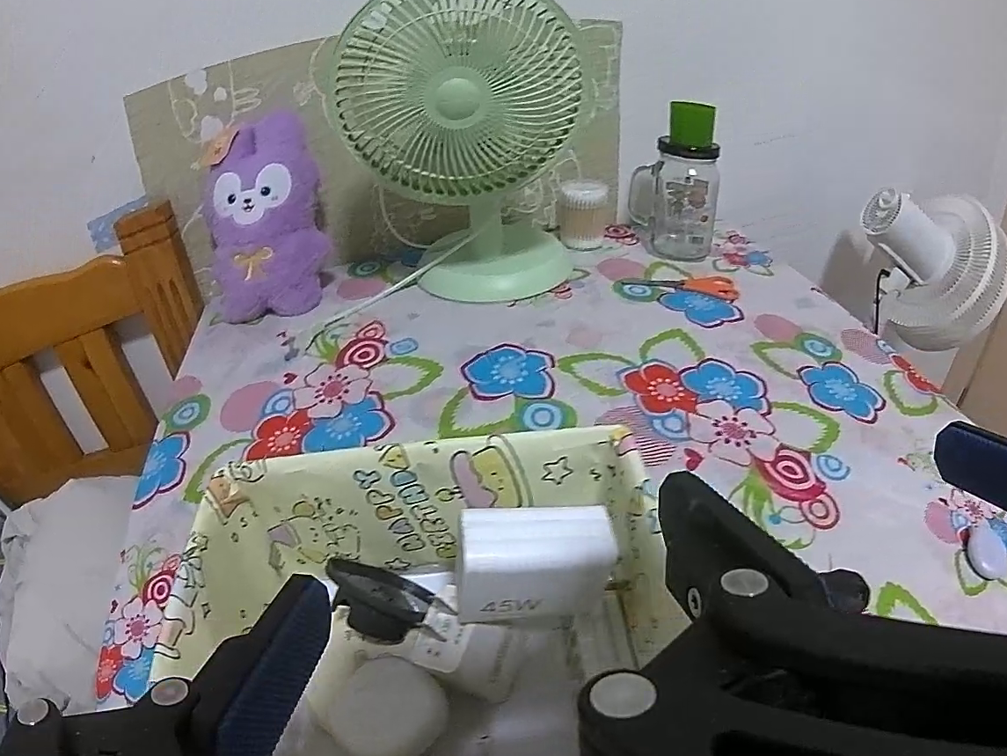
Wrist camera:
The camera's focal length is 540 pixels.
For this image, determine the depth of the white rectangular charger block.
A: 11 cm
B: 19 cm
C: 51 cm
D: 31 cm
B
will need to grip the white rectangular charger block, how wide is it
A: 11 cm
B: 6 cm
B
How do the pale yellow cartoon-printed fabric box and the round green desk fan compare, which is closer to the camera?
A: the pale yellow cartoon-printed fabric box
B: the round green desk fan
A
